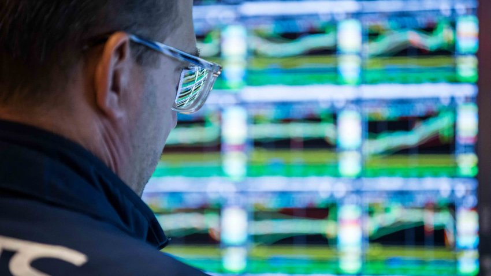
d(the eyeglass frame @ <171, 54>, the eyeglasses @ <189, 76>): 5.7 centimeters.
